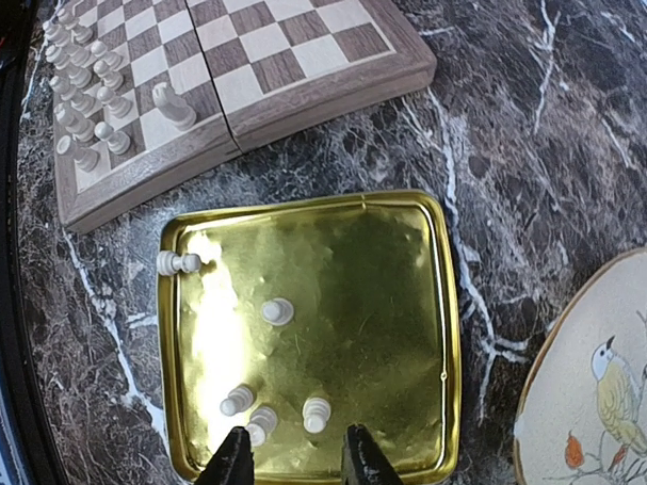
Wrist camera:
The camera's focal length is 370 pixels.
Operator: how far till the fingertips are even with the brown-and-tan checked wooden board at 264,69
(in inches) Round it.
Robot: Approx. 7 inches.
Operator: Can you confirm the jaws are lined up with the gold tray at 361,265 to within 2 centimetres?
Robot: No
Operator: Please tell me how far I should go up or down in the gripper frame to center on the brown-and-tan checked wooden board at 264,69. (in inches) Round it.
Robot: Shift 4 inches up.
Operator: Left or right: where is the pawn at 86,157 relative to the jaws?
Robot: The pawn at 86,157? left.
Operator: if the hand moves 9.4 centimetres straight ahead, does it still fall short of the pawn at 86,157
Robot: Yes
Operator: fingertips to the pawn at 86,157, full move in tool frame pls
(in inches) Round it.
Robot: The gripper should go 6 inches left, 2 inches up and 7 inches forward.
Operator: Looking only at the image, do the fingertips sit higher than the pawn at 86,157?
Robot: No.
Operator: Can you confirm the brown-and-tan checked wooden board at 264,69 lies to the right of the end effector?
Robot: No
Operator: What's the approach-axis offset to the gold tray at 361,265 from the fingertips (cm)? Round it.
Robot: I'd say 13 centimetres.
